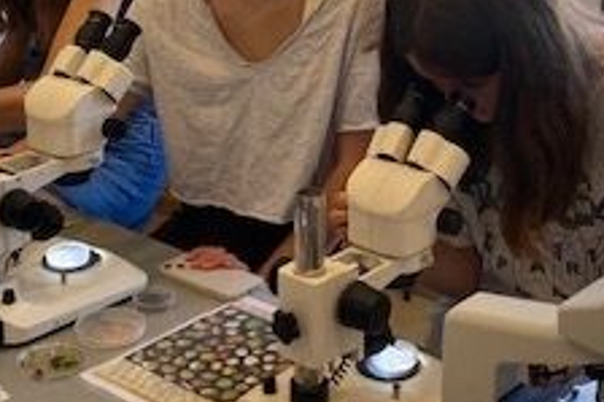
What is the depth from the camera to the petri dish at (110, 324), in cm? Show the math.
Opposite edges: (78, 341), (145, 316)
Actual size across the view ≈ 9.0 cm
Size in the image = √((145 − 78)² + (341 − 316)²) = 72 px
Focal length ≈ 1240 px
Distance = focal length × actual size / size in the image = 1240 × 9.0 / 72 = 155.0 cm
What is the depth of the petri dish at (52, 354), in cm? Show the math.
Opposite edges: (20, 368), (85, 351)
Actual size across the view ≈ 8.2 cm
Size in the image = √((85 − 20)² + (368 − 351)²) = 67 px
Distance = focal length × actual size / size in the image = 1240 × 8.2 / 67 = 151.8 cm
